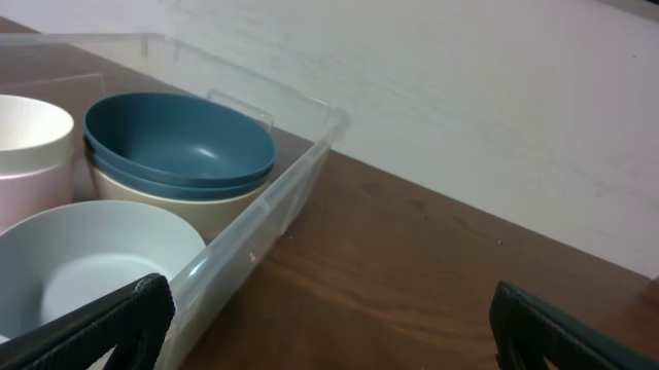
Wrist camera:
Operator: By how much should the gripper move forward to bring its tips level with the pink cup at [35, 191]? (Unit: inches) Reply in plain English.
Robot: The fingertips would draw even with the pink cup at [35, 191] after a forward move of 4.9 inches.
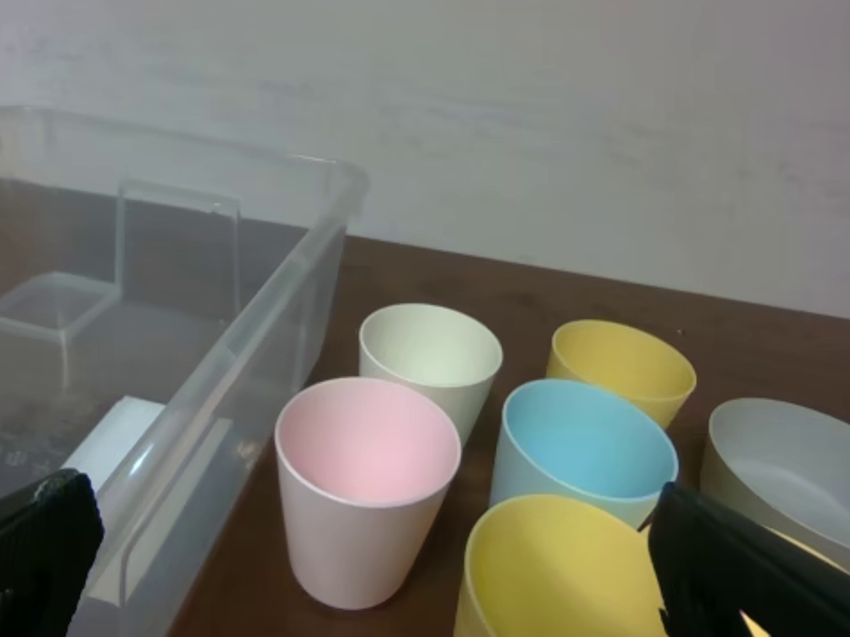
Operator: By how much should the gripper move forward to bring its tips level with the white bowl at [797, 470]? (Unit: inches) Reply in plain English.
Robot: The fingertips would draw even with the white bowl at [797, 470] after a forward move of 8.7 inches.
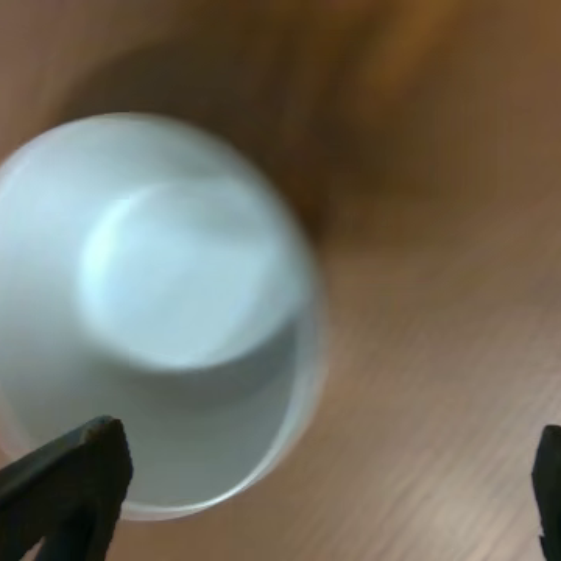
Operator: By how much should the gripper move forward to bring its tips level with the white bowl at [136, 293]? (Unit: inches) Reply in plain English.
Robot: The fingertips would draw even with the white bowl at [136, 293] after a forward move of 4.0 inches.
